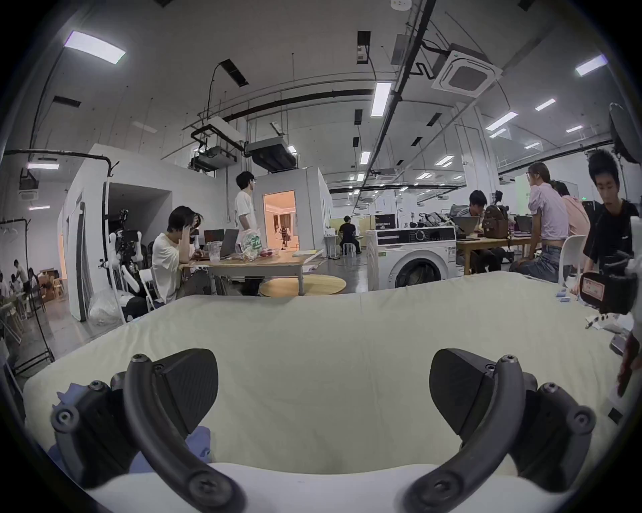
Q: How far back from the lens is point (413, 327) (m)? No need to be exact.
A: 0.49 m
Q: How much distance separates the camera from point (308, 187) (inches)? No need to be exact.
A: 237 in
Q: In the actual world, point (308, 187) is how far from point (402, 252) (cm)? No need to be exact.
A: 545 cm
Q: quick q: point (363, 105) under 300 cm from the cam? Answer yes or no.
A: no
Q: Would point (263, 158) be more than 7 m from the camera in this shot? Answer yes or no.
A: no
